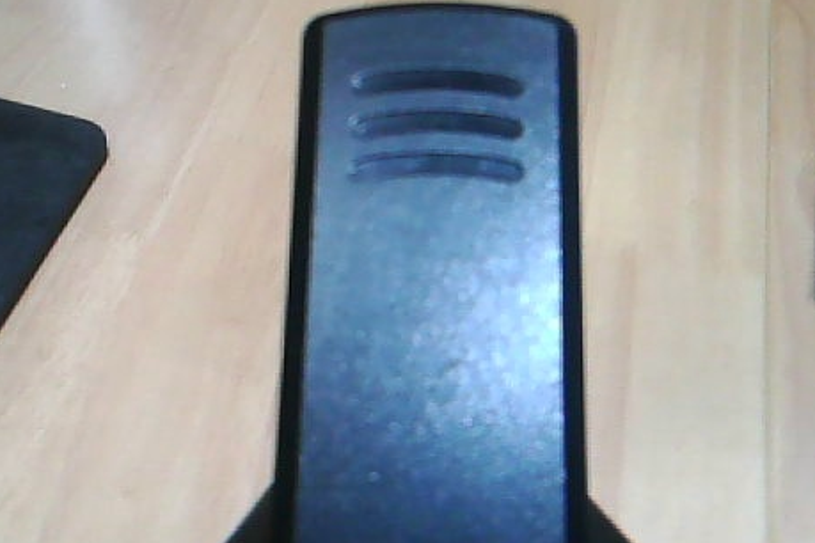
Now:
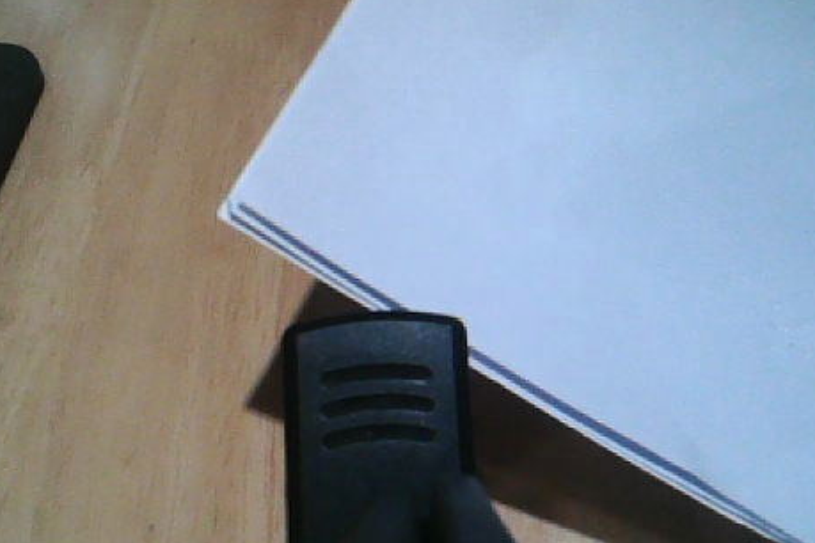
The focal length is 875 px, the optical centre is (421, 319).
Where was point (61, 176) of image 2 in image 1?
[111, 238]
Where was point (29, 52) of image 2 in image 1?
[99, 127]
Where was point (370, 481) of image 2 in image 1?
moved
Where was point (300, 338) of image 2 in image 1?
moved
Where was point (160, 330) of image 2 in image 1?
[176, 383]
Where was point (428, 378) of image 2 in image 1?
moved
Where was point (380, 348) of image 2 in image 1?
moved
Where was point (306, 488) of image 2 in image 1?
moved
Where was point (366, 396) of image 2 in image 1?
moved
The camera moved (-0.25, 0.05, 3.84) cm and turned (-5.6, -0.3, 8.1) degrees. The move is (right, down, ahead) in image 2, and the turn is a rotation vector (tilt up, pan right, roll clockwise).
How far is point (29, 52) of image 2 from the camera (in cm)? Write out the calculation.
In image 1: (99, 127)
Lens distortion: small
Without the rotation = (99, 127) rotated by (5.6, 0.3, -8.1) degrees = (66, 85)
Disparity in x = 66 - 29 = 37 px
Pixels from centre = 66 - 421 = -355 px
Depth = (focal length × move right - pixels from centre × move ahead) / disparity = (875 × (-0.25) - (-355) × 3.84) / 37 = (-218.75 - (-1363.2)) / 37 = 1144.45 / 37 = 30.9 cm
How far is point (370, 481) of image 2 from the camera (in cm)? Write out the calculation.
In image 1: it moved, so can't triangulate
Depth by eye ≈ 13.2 cm
